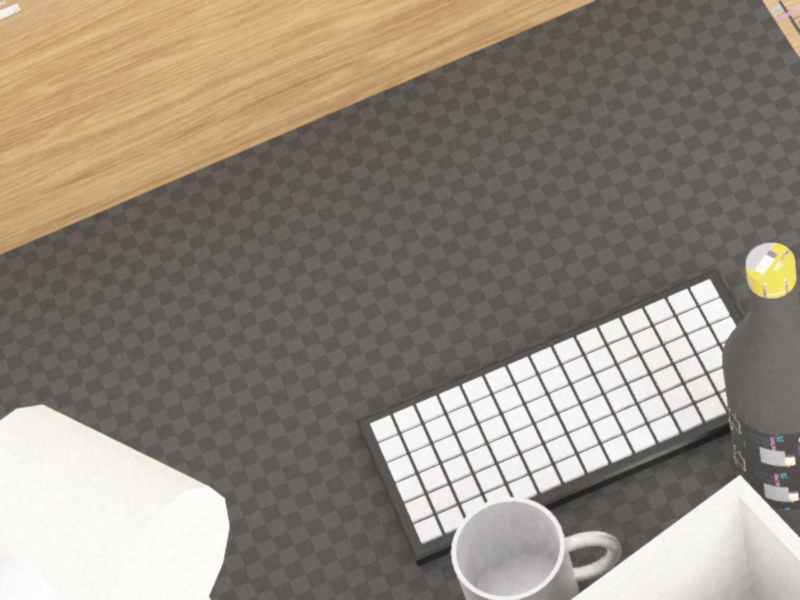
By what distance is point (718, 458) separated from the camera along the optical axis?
1.702 meters

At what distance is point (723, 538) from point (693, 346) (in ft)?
0.808

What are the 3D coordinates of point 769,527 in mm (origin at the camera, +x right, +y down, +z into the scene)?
(237, 146, 1477)

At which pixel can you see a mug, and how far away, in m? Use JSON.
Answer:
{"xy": [523, 553], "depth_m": 1.685}

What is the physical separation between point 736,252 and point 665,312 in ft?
0.276

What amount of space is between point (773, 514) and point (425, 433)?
1.130 feet

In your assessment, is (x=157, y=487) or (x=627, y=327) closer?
(x=157, y=487)

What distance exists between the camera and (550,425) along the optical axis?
5.655 feet

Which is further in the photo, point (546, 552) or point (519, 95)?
point (519, 95)

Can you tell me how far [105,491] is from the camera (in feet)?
3.958

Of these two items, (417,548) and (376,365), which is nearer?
(417,548)

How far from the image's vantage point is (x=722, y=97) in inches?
73.87

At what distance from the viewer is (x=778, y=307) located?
1.445 metres

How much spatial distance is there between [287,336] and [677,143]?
35.1 centimetres

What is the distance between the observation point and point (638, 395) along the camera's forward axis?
1723mm

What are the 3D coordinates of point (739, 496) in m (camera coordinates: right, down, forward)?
(0.220, 0.127, 1.493)

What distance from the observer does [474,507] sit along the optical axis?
1699 mm

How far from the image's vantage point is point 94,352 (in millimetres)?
1858
